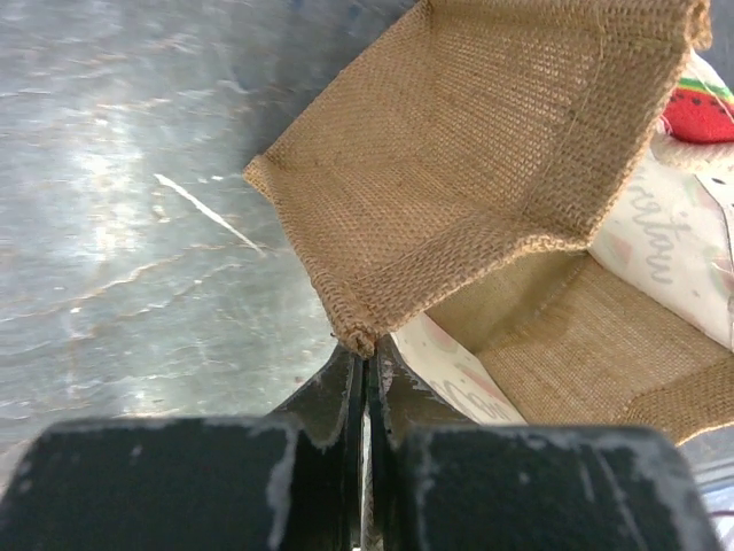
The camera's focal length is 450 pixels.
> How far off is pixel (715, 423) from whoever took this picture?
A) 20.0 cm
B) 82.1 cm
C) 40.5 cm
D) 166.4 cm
A) 20.0 cm
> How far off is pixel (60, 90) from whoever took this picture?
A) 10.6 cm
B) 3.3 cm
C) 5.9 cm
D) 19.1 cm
D) 19.1 cm
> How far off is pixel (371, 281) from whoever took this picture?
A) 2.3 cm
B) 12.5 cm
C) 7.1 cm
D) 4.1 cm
B) 12.5 cm
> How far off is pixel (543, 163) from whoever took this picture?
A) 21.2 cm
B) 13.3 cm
B) 13.3 cm
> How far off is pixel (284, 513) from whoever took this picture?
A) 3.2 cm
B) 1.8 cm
A) 3.2 cm
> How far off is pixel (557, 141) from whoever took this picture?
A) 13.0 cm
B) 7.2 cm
A) 13.0 cm
